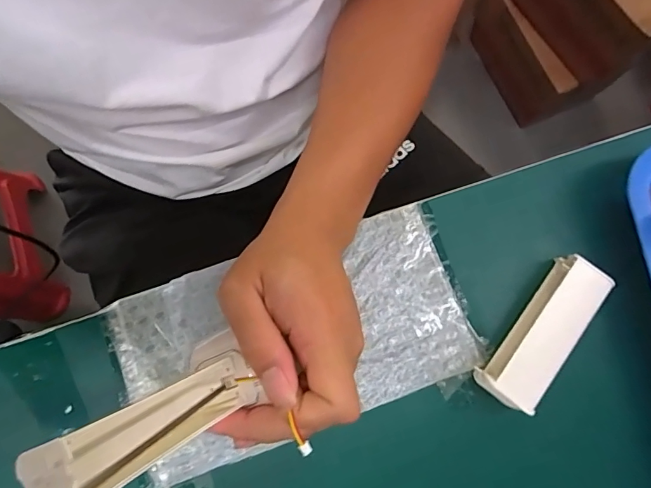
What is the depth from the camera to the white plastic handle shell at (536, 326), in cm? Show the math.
Edge pixels: (593, 264), (498, 401)
Physical span parallel to the image plane ≈ 10.8 cm
Span in pixels = sqrt((593 - 498)^2 + (401 - 264)^2) = 167 px
Focal length ≈ 460 px
Depth = focal length * physical span / span in pixels = 460 * 10.8 / 167 = 29.7 cm
